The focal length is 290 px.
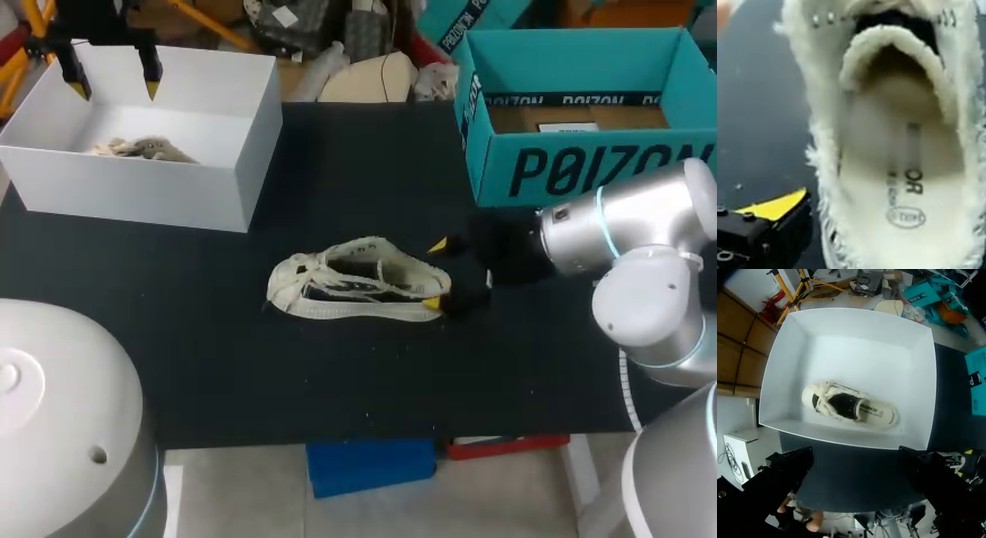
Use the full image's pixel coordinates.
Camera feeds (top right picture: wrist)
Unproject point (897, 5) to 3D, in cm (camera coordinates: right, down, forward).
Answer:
(2.9, -8.9, 18.7)

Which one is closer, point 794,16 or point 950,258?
point 950,258

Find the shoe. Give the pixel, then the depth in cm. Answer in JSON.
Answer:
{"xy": [895, 167], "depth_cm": 14.9}

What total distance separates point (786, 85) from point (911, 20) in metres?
0.12

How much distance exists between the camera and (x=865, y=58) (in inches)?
5.55

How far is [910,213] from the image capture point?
13.0cm

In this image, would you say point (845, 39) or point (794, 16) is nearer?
point (794, 16)

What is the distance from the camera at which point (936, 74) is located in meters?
0.14

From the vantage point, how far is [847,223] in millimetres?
108

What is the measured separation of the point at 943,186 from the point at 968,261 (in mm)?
52

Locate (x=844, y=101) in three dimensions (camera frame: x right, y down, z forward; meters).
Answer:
(-0.004, -0.018, 0.157)

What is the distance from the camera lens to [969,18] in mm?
114

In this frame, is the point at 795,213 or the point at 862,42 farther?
the point at 862,42

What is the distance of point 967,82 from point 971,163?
0.111ft

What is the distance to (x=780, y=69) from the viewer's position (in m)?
0.27

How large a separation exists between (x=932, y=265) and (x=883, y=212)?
0.110 feet

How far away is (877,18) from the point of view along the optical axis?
194mm

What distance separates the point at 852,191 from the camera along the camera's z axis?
0.449 ft
